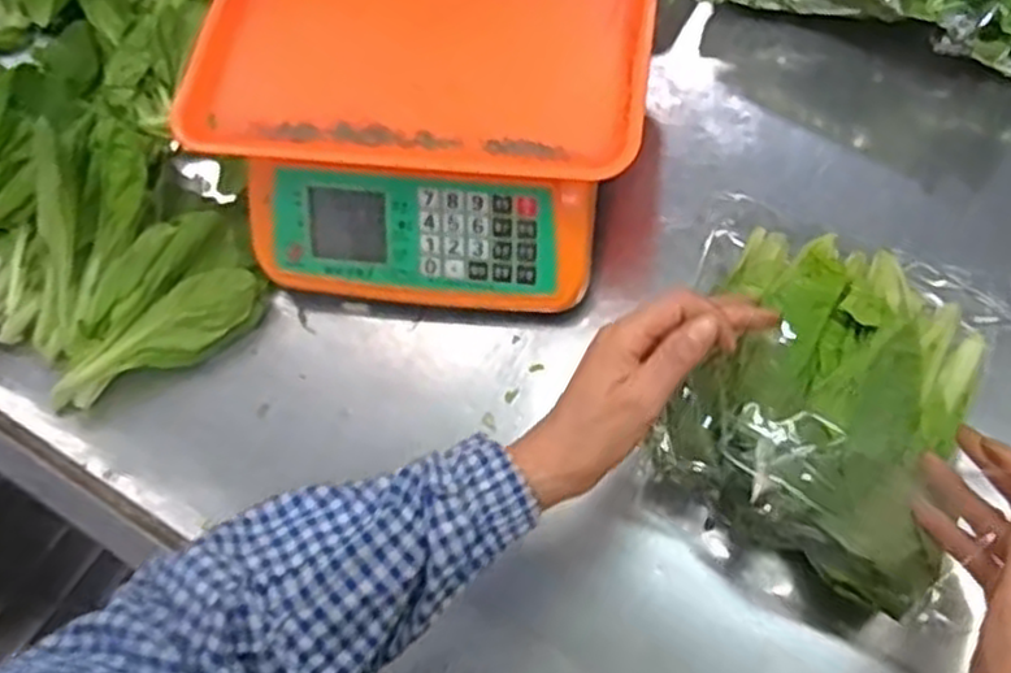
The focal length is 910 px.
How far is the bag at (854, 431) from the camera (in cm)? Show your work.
Opposite edges: (929, 263), (837, 596)
Physical span ≈ 20.2 cm
Span in the image = √((929 - 837)² + (596 - 263)²) = 345 px
Depth = focal length · physical span / span in the image = 910 · 20.2 / 345 = 53.3 cm
